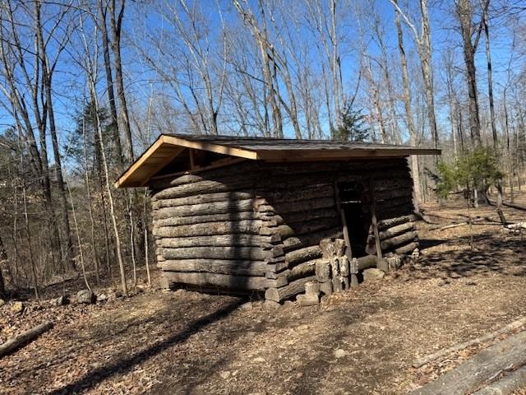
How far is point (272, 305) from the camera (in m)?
6.957
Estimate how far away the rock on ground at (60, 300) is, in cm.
890.6
